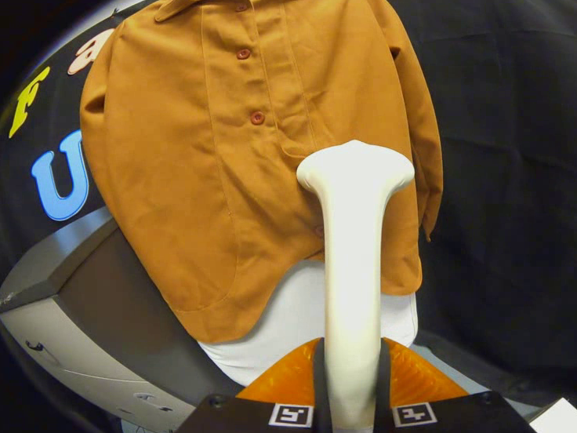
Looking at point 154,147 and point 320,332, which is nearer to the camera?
point 154,147

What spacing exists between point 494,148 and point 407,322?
50.6cm

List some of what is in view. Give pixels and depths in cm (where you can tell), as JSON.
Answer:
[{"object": "white cloth", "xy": [285, 325], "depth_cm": 33.0}, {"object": "small white card", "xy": [564, 426]}, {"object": "shirt", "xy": [254, 145], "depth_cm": 26.8}, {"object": "steamer", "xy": [354, 254], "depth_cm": 12.8}, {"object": "grey cabinet", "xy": [81, 309]}]

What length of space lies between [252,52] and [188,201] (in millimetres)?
203

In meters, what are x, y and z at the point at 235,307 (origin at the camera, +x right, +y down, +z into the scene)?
(-0.072, 0.128, 0.302)

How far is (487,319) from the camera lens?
21.03 inches

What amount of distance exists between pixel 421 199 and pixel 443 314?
2.083ft

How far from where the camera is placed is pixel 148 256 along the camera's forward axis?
0.890ft

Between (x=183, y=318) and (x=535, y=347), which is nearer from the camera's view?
(x=183, y=318)

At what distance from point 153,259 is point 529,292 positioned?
0.770 m

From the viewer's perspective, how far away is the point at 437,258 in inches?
29.09

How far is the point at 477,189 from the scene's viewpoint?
0.532 meters

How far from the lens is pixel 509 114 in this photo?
377 mm

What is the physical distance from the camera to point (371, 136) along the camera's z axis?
282 millimetres

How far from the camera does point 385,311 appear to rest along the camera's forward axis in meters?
0.348

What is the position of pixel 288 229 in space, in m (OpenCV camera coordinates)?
(0.000, 0.017, 0.294)

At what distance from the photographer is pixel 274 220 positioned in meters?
0.289

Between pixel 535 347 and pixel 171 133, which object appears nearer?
pixel 171 133
